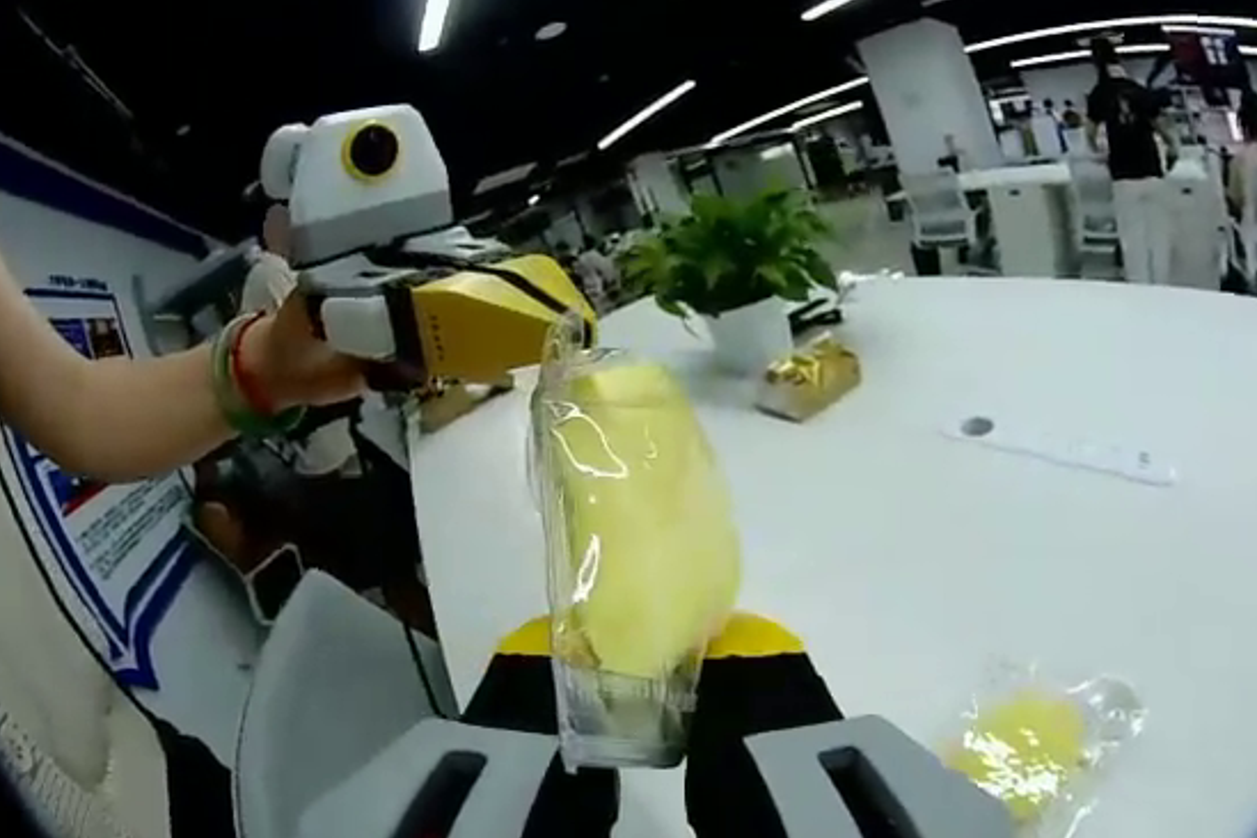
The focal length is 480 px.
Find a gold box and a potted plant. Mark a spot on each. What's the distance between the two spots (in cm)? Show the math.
Gold box: pixel (818, 374), depth ≈ 63.7 cm
Potted plant: pixel (726, 264), depth ≈ 74.1 cm
Offset across the image ≈ 21.0 cm
Depth offset = 74.1 - 63.7 = 10.4 cm
Total distance = √(offset across the image² + depth offset²) = √(21.0² + 10.4²) = 23.4 cm
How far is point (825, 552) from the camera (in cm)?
40.6
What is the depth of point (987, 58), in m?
3.476
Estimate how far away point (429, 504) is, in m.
0.836
